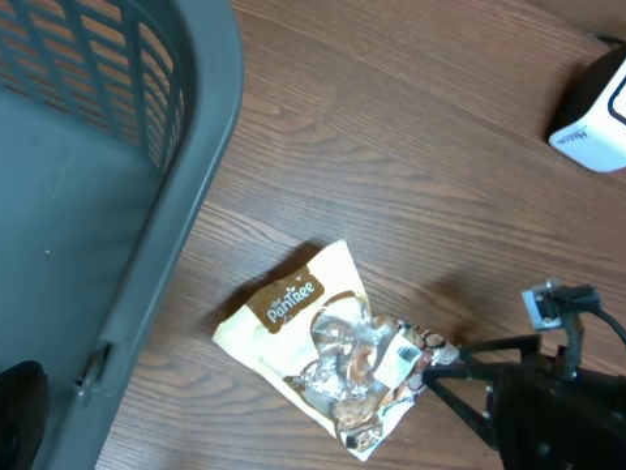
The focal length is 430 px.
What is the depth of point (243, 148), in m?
0.444
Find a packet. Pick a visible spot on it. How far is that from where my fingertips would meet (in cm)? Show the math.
Where the fingertips would meet: pixel (261, 386), depth ≈ 9.5 cm
Packet: pixel (343, 358), depth ≈ 41.7 cm
Forward = object depth − fingertip depth = 41.7 − 9.5 = 32.2 cm
Right of the fingertips ≈ 7.8 cm
Down from the fingertips ≈ 8.6 cm
Total distance = √(forward² + right² + down²) = √(32.2² + 7.8² + 8.6²) = 34.2 cm
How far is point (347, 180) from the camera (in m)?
0.460
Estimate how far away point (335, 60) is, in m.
0.467
